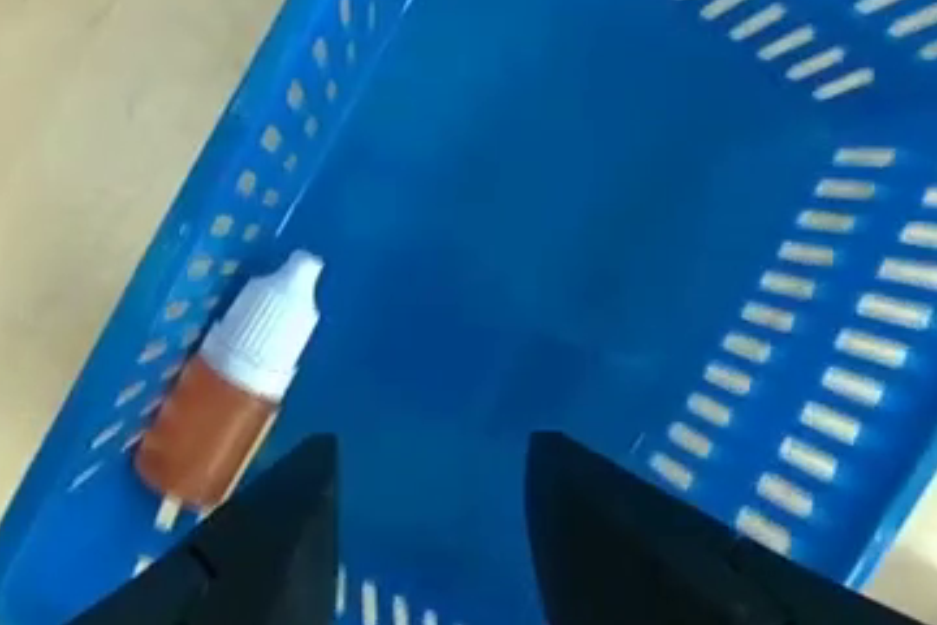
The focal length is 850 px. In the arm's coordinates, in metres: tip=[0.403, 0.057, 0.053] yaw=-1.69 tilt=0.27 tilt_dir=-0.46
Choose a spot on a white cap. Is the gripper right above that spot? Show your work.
White cap: at (264, 326)
Going straight down, the gripper lands at: (394, 392)
Error right in the image ≈ -0.025 m
Error up in the image ≈ 0.015 m
Image right, in the arm's axes = (cos(yaw), sin(yaw)) = (cos(-1.69), sin(-1.69)) = (-0.119, -0.993)
Image up, in the arm's axes = (-sin(yaw), cos(yaw)) = (0.993, -0.119)
Move = error right * image right + error up * image up = -0.025 * (-0.119, -0.993) + 0.015 * (0.993, -0.119) = (0.018, 0.023) m
New position = tip + move = (0.403, 0.057) + (0.018, 0.023) = (0.421, 0.080) m
Distance to move = sqrt(0.018^2 + 0.023^2) = 0.029 m
Lined up (within 0.02 m)? 0.029 >= 0.02, so no
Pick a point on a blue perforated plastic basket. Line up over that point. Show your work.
Blue perforated plastic basket: at (896, 209)
Going straight down, the gripper lands at: (394, 392)
Error right in the image ≈ 0.087 m
Error up in the image ≈ 0.036 m
Image right, in the arm's axes = (cos(yaw), sin(yaw)) = (cos(-1.69), sin(-1.69)) = (-0.119, -0.993)
Image up, in the arm's axes = (-sin(yaw), cos(yaw)) = (0.993, -0.119)
Move = error right * image right + error up * image up = 0.087 * (-0.119, -0.993) + 0.036 * (0.993, -0.119) = (0.025, -0.091) m
New position = tip + move = (0.403, 0.057) + (0.025, -0.091) = (0.428, -0.034) m
Distance to move = sqrt(0.025^2 + (-0.091)^2) = 0.094 m
Lined up to begin with (within 0.02 m)? 0.094 >= 0.02, so no
